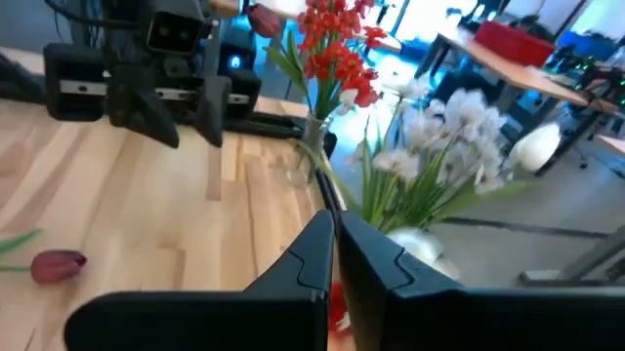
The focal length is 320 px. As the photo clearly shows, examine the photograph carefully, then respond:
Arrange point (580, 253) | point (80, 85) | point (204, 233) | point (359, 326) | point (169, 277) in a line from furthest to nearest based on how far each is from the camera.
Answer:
point (580, 253) > point (204, 233) > point (169, 277) > point (80, 85) > point (359, 326)

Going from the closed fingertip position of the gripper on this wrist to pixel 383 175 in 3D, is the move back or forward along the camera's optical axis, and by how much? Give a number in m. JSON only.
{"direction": "forward", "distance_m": 0.205}

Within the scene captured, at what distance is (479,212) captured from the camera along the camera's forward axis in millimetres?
2290

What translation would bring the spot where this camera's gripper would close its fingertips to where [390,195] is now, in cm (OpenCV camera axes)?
(6.9, 0.4, 21.1)

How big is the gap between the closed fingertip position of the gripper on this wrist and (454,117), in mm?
213

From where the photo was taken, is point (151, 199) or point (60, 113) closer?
point (60, 113)

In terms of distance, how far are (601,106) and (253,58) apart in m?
2.820

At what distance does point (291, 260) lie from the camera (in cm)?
7.0

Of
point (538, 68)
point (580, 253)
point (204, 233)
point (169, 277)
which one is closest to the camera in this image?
point (169, 277)

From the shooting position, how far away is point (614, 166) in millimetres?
3860

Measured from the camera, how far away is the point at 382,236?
0.275 ft

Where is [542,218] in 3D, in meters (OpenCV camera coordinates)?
(1.829, 0.366, 2.482)

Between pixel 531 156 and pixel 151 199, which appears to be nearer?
pixel 531 156

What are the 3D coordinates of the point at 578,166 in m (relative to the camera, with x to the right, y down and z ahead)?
(3.094, -0.073, 3.626)

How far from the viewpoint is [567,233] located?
95.85 inches

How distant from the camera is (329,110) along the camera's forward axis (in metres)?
0.497

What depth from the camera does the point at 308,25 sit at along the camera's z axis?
0.438 metres

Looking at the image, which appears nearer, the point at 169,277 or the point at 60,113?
the point at 60,113

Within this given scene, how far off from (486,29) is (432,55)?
32.66 inches

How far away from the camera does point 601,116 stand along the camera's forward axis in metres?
2.702

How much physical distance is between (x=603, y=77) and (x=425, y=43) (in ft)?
7.486

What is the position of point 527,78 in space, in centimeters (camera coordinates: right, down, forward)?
(153.4, -66.6, 222.1)

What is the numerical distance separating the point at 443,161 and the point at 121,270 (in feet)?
1.249

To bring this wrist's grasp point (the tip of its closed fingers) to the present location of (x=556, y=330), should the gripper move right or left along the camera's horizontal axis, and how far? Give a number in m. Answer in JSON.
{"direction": "right", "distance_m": 0.017}

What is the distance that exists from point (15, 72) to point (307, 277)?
0.681 metres

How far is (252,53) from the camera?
6.956 ft

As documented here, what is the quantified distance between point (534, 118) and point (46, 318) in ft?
10.484
